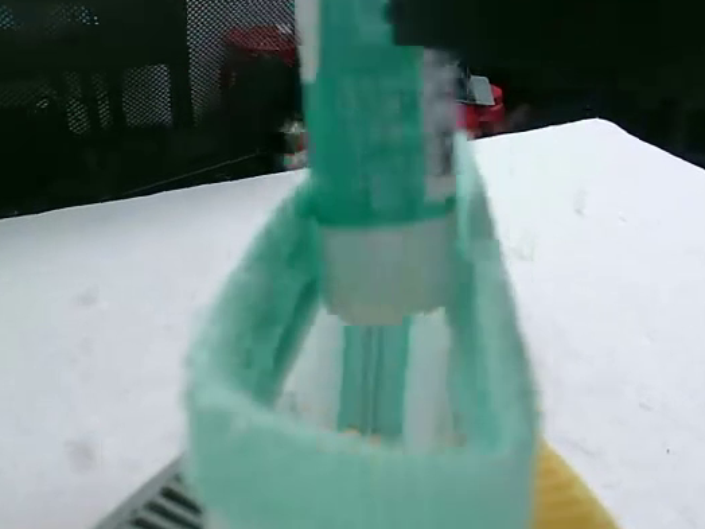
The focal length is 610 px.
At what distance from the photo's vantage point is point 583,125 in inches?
26.92

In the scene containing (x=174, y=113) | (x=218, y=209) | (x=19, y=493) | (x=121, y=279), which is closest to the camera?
(x=19, y=493)

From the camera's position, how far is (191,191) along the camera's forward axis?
50.6cm

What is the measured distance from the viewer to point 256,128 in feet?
2.299

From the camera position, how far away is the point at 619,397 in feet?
1.148

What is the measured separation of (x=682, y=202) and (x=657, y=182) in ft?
0.123

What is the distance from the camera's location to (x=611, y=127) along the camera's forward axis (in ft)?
2.249

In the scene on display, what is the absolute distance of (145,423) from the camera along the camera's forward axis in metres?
0.310

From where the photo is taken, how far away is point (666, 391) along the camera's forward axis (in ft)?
1.170

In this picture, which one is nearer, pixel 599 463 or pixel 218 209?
pixel 599 463

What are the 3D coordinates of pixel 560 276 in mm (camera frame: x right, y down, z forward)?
(151, 9, 445)

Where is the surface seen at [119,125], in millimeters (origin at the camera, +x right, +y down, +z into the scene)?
(-229, -136, 597)

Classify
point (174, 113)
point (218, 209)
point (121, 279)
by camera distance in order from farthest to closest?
point (174, 113) → point (218, 209) → point (121, 279)

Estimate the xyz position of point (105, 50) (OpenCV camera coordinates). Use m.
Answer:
(-0.215, -0.186, 0.533)

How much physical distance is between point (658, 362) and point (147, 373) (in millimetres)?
306

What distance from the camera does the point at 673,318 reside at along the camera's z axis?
414 mm

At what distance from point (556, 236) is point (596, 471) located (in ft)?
0.743

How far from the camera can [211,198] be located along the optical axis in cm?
50.1

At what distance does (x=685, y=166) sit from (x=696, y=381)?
0.323m

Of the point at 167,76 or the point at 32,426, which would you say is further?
the point at 167,76

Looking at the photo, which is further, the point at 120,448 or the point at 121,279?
the point at 121,279

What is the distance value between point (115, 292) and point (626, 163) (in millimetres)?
490

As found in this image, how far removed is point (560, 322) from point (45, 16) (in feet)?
1.479
